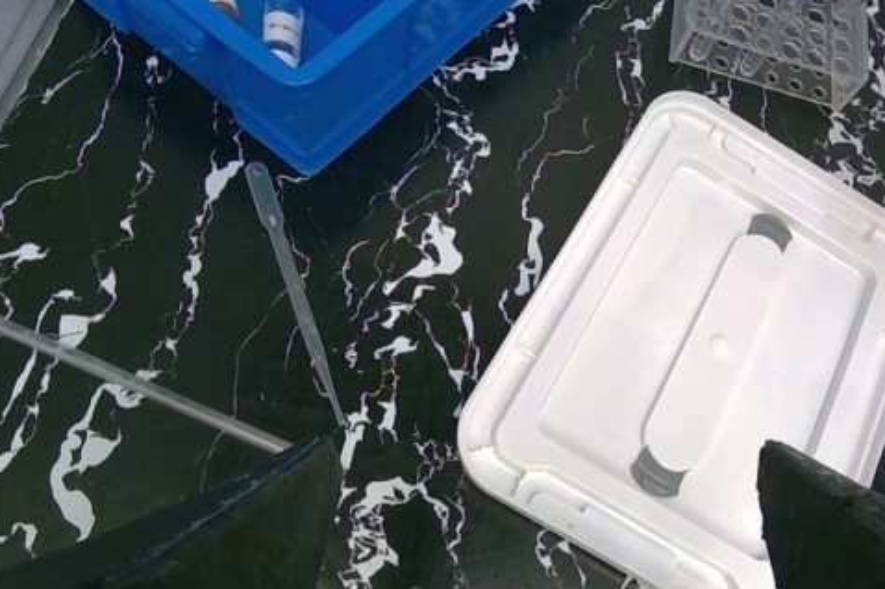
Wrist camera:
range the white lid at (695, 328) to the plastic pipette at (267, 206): 25 cm.
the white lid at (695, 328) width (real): 22 cm.
